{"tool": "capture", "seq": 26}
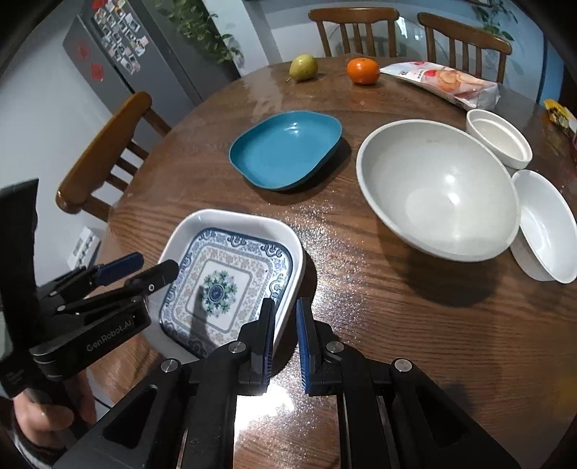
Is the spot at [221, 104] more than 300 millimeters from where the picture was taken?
yes
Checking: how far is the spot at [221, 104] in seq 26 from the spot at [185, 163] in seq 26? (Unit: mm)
roughly 212 millimeters
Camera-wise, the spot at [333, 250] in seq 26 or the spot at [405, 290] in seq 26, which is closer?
the spot at [405, 290] in seq 26
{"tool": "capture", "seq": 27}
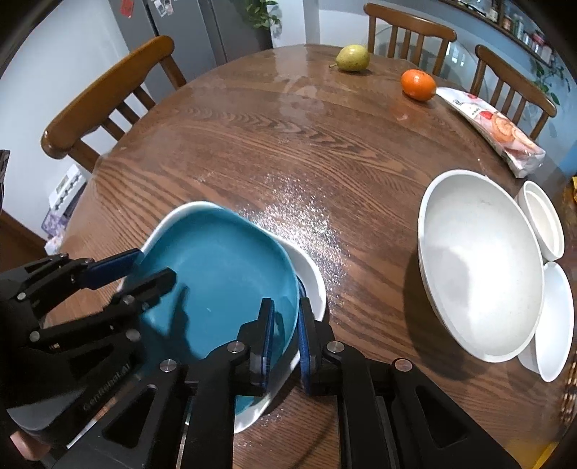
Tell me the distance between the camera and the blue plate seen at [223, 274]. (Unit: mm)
roughly 152 millimeters
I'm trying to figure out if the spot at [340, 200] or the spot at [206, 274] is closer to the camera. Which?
the spot at [206, 274]
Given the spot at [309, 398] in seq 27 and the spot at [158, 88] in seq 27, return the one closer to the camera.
the spot at [309, 398] in seq 27
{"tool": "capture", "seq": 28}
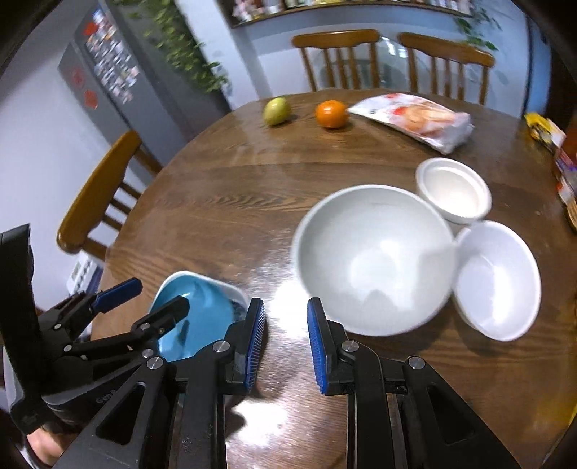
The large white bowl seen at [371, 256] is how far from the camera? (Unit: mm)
roughly 222 millimeters
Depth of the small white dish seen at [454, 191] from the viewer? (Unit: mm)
roughly 200 millimeters
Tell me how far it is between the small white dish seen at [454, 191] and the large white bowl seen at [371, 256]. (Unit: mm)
roughly 132 millimeters
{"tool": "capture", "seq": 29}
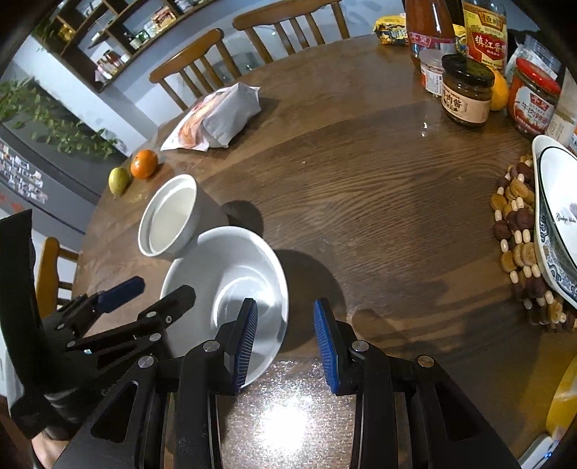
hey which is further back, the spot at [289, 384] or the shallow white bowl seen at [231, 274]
the shallow white bowl seen at [231, 274]
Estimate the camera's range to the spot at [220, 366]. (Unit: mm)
roughly 72 millimeters
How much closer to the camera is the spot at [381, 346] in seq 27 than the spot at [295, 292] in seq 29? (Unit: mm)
33 millimeters
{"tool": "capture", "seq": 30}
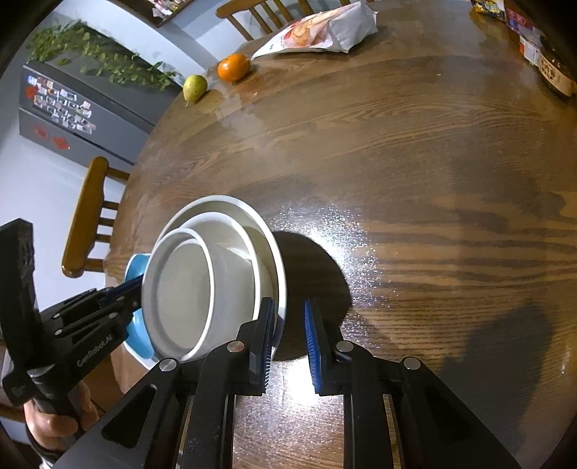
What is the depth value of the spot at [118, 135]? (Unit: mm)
roughly 944 millimeters
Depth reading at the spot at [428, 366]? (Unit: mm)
roughly 106 millimeters
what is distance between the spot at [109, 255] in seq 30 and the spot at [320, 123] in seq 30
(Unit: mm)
roughly 590 millimeters
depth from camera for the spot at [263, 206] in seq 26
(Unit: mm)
roughly 236 millimeters
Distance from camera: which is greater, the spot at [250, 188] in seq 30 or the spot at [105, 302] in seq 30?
the spot at [250, 188] in seq 30
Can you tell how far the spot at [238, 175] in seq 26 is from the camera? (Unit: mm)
roughly 274 millimeters
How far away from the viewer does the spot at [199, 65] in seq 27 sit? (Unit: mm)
roughly 838 millimeters
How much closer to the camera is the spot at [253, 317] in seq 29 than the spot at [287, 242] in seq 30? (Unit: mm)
71 millimeters
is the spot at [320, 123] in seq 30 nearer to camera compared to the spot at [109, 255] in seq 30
yes
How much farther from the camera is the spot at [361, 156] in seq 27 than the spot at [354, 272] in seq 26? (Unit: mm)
37 millimeters
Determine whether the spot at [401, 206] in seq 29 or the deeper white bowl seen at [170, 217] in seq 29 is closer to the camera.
the spot at [401, 206] in seq 29
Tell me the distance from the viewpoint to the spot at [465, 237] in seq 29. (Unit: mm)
roughly 133 millimeters
